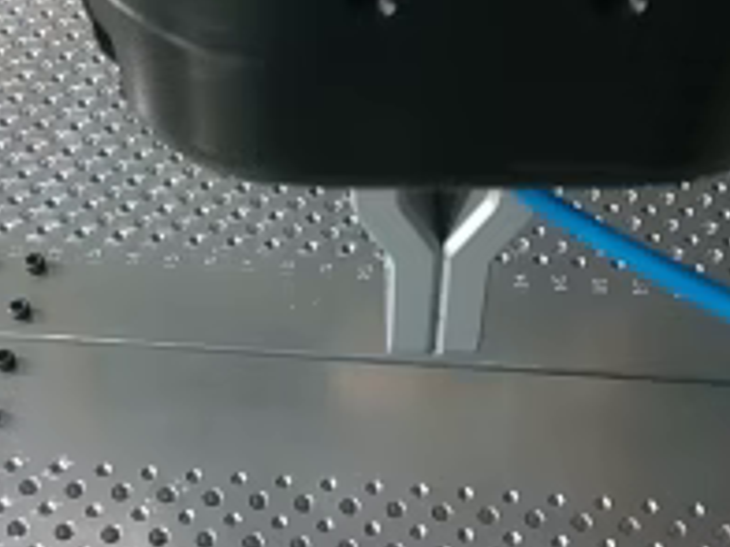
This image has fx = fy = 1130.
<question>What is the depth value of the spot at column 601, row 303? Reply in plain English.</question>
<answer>Approximately 57 cm.</answer>
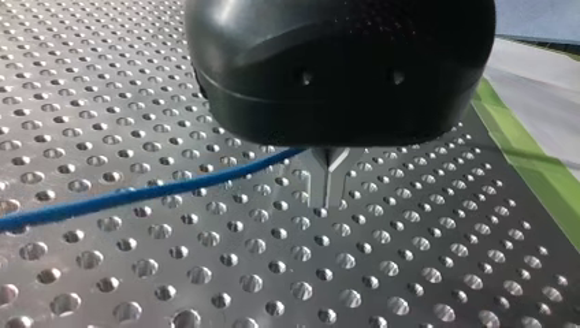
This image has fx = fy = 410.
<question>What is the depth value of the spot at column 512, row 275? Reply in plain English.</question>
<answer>Approximately 20 cm.</answer>
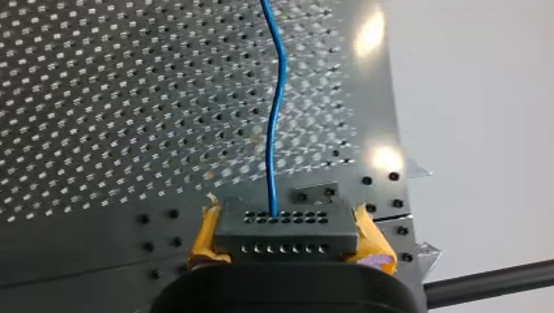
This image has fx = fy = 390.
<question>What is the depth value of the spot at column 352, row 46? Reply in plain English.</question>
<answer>Approximately 42 cm.</answer>
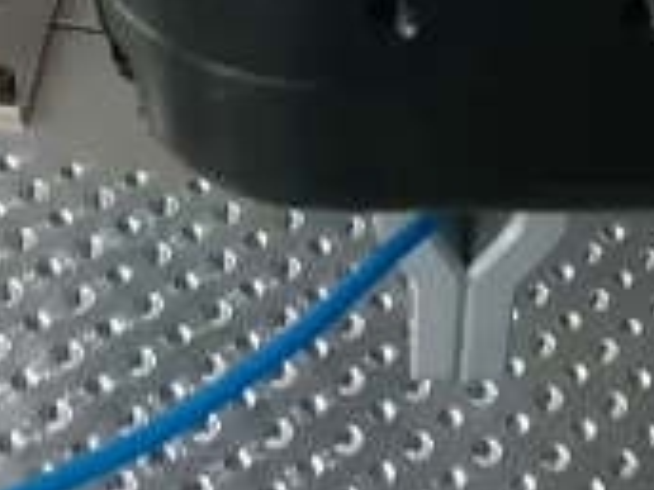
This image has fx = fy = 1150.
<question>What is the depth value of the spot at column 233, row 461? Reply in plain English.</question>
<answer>Approximately 31 cm.</answer>
